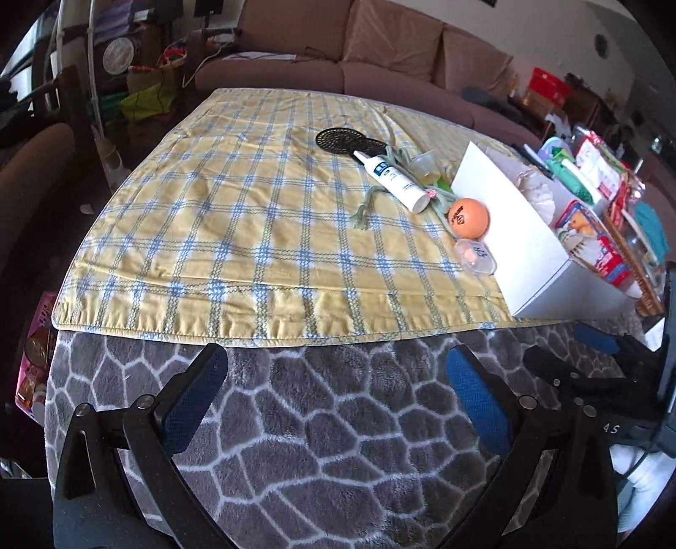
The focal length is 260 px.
* **the yellow checked cloth at column 237, row 203 → the surface at column 413, row 373 length (centimetres):** 19
* **dist the white tube at column 391, row 182 to the orange ball at column 468, row 218 (centimetres):** 8
* **the orange ball at column 468, row 218 camera distance (centimetres):** 20
* **the surface at column 306, row 240 depth (from camera) (centimetres):** 19
* **the grey patterned blanket at column 338, row 422 depth (from camera) (centimetres):** 12
* **distance camera to the surface at column 396, row 414 (centimetres):** 13
* **the white tube at column 391, row 182/the yellow checked cloth at column 237, row 203 farther from lens:** white tube
